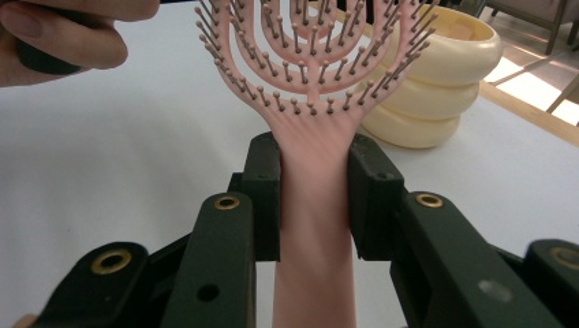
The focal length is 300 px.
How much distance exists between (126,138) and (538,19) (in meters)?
3.52

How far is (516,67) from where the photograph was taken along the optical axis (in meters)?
2.33

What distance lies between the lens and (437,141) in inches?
10.49

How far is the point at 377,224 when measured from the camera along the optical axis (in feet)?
0.27

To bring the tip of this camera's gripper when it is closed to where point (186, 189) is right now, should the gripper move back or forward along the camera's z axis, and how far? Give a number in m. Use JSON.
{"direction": "forward", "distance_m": 0.101}

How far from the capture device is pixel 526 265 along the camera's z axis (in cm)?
6.4

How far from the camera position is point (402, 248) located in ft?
0.26

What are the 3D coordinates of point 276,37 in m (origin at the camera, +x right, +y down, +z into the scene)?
(-0.004, -0.039, 0.091)

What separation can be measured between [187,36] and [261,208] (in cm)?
38.5

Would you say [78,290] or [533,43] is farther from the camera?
[533,43]

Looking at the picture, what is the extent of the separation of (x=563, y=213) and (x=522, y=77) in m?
2.57

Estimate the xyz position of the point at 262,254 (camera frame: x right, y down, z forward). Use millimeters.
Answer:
(-7, 25, 82)

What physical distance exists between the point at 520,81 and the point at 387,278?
8.621 feet

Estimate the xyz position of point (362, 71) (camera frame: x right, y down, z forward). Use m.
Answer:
(0.023, -0.029, 0.092)

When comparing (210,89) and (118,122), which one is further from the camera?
(210,89)

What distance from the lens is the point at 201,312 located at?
0.155ft

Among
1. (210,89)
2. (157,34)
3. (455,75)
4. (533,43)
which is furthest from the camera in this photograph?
(533,43)

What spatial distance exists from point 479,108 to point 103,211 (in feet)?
1.28

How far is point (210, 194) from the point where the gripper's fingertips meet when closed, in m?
0.12

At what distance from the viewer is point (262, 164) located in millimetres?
87

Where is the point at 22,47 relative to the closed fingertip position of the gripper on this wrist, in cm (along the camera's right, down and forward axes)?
(-13.0, -6.2, 2.2)

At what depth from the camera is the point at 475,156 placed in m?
0.28

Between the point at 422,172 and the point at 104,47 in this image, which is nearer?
the point at 104,47

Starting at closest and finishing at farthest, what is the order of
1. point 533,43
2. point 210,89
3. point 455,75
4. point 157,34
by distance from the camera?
point 455,75, point 210,89, point 157,34, point 533,43

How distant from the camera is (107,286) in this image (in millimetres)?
53

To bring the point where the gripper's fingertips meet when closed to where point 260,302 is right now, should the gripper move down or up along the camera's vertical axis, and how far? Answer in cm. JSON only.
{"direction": "down", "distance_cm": 6.8}

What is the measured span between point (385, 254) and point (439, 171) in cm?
20.1
